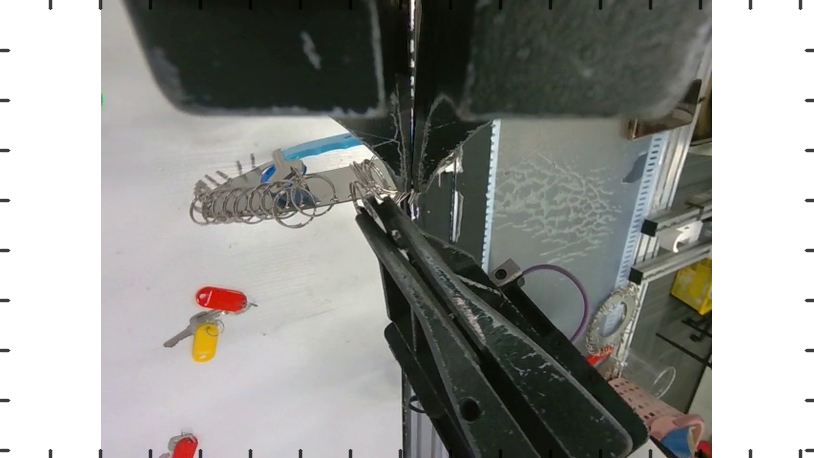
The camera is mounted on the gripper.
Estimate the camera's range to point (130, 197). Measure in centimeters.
31.9 cm
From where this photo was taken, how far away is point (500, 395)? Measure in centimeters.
13.6 cm
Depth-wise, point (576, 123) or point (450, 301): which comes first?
point (450, 301)
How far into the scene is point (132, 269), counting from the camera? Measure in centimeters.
33.9 cm
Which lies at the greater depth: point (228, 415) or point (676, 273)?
point (676, 273)
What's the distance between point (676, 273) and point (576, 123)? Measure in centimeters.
278.3 cm
